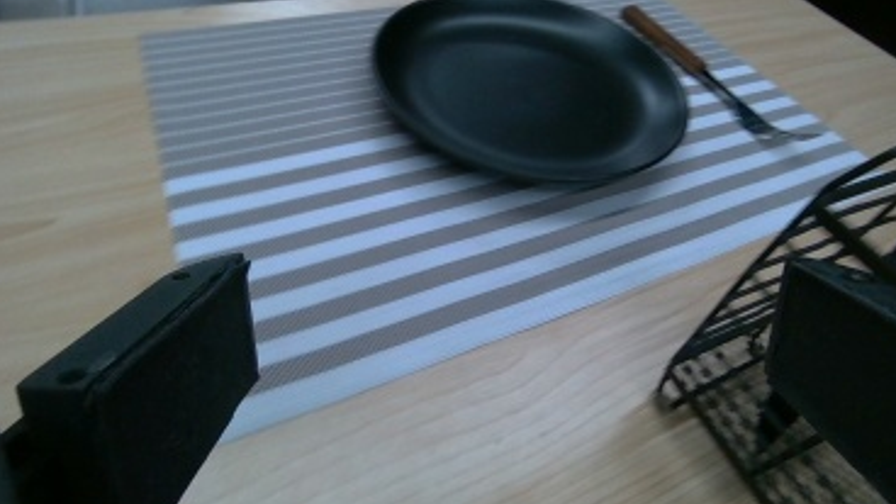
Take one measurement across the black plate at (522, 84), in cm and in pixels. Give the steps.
Real size ≈ 20.4 cm
Opposite edges: (375, 43), (681, 131)
Size in pixels = √((681 − 375)² + (131 − 43)²) = 318 px
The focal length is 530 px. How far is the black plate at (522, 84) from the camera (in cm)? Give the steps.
Distance from the camera = focal length × real size / size in pixels = 530 × 20.4 / 318 = 34.0 cm
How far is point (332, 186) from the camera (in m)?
0.295
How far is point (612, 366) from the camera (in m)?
0.247
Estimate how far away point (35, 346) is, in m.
0.217
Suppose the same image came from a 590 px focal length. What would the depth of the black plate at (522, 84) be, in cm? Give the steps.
Distance from the camera = focal length × real size / size in pixels = 590 × 20.4 / 318 = 37.8 cm
